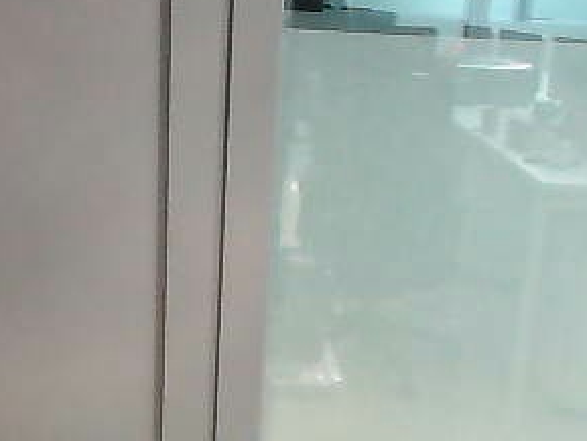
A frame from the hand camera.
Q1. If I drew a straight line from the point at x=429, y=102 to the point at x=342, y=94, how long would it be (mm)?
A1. 45 millimetres

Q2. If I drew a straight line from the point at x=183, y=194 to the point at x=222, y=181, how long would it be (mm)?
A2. 20 millimetres

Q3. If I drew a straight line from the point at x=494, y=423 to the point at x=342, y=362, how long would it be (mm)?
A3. 90 millimetres

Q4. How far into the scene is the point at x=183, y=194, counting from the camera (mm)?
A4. 454 millimetres

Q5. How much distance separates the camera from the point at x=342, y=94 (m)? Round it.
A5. 0.47 metres

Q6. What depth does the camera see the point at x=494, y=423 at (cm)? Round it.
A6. 50 centimetres

